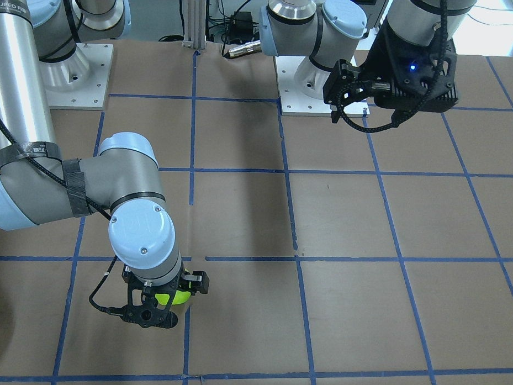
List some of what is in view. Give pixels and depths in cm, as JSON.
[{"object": "silver cylindrical connector", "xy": [248, 47], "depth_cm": 117.3}, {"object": "black power adapter", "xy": [242, 22], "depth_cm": 222.9}, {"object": "aluminium frame post", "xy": [194, 11], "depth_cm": 108.9}]
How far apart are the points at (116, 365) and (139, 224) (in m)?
0.42
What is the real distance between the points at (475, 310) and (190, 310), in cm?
61.2
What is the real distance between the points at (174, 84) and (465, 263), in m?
0.87
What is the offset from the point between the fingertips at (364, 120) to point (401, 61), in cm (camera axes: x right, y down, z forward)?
-1.9, -3.1, -16.3
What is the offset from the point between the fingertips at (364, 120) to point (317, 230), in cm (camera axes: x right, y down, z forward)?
0.9, 18.9, 31.8
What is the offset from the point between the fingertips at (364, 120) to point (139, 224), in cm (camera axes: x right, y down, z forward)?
-31.3, 15.0, -12.8
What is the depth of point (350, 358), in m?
0.77
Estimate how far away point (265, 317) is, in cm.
79.7
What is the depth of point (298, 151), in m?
1.02
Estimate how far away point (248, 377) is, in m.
0.74
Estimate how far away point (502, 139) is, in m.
1.07
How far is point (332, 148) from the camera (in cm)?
102.9
